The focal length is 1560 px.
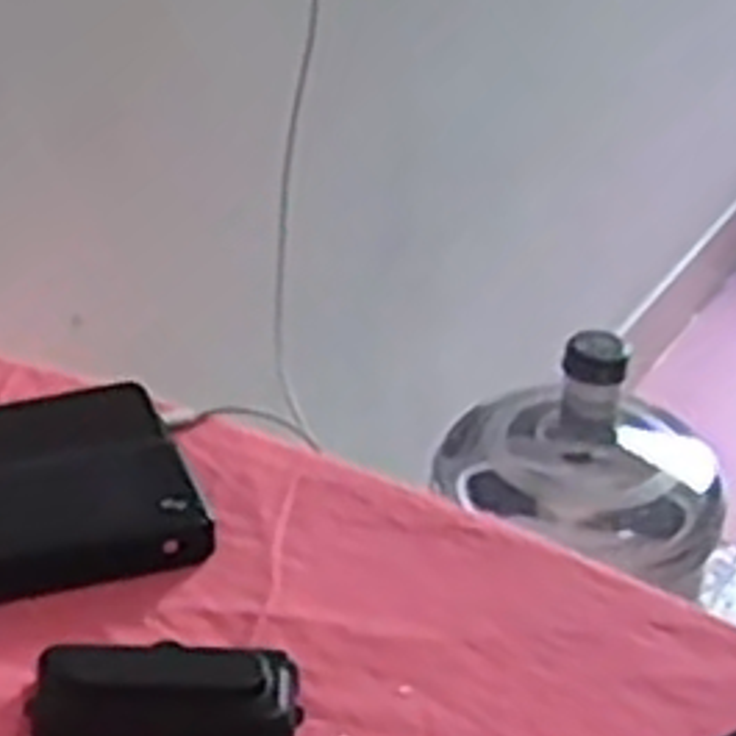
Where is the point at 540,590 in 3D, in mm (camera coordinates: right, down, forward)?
(79, 102, 713)

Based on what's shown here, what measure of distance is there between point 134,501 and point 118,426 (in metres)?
0.068

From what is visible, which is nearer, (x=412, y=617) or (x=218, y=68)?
(x=412, y=617)

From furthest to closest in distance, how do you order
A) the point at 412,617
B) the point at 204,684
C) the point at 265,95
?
the point at 265,95, the point at 412,617, the point at 204,684

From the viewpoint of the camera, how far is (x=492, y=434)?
4.965 ft

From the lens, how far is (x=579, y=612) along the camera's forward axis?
702 mm

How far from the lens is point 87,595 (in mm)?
695

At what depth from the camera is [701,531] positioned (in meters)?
1.507

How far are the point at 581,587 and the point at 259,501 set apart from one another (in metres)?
0.159

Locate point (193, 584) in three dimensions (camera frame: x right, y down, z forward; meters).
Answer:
(-0.079, 0.098, 0.701)

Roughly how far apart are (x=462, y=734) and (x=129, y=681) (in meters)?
0.139

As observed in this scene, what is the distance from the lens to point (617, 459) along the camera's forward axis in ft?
4.898

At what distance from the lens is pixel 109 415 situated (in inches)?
31.50

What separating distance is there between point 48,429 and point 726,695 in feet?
1.162

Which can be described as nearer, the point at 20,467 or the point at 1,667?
the point at 1,667

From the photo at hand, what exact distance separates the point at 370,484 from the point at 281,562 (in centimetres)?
7.2

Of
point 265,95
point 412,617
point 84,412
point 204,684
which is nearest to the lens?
point 204,684

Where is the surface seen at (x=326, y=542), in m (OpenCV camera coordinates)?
(-0.020, 0.083, 0.734)

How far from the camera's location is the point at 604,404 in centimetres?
148.3

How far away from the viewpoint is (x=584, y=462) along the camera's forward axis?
4.902ft

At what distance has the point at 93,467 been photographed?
758 millimetres

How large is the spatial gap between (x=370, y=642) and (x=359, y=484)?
0.113m
